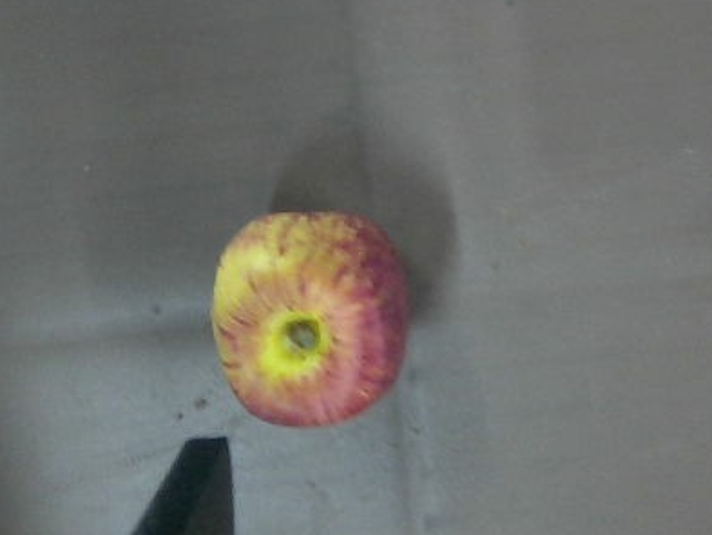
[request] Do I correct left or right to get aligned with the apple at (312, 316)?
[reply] Left
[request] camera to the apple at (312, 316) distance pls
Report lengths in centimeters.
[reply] Roughly 25.1 centimetres
